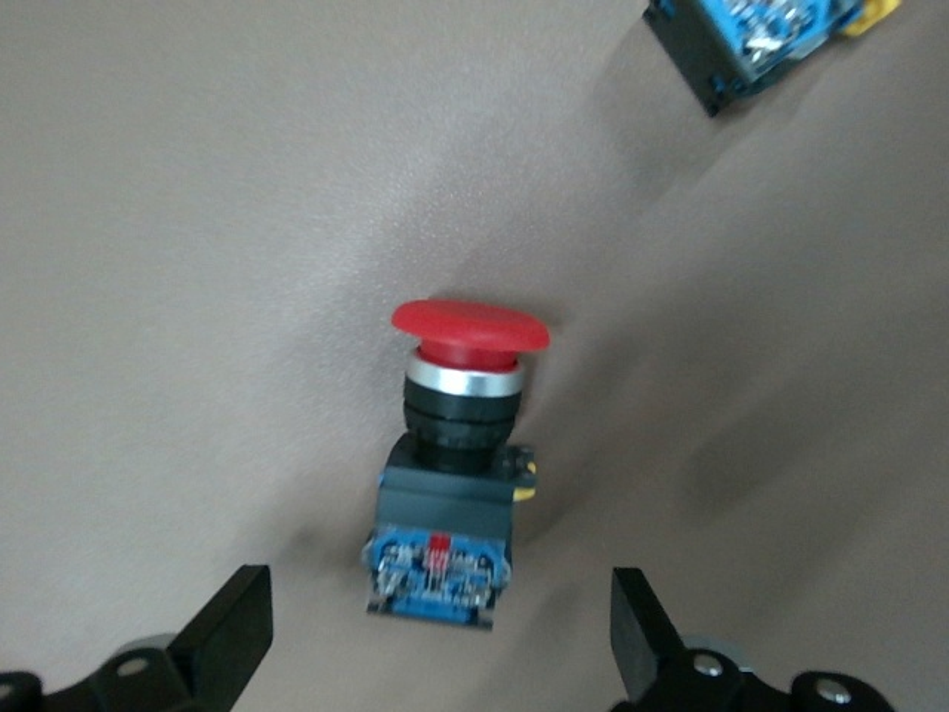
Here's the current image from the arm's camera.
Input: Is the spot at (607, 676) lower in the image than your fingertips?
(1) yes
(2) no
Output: 1
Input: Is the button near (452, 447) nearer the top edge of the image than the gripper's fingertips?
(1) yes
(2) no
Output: 1
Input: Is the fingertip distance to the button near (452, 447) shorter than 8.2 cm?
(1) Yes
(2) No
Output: 1
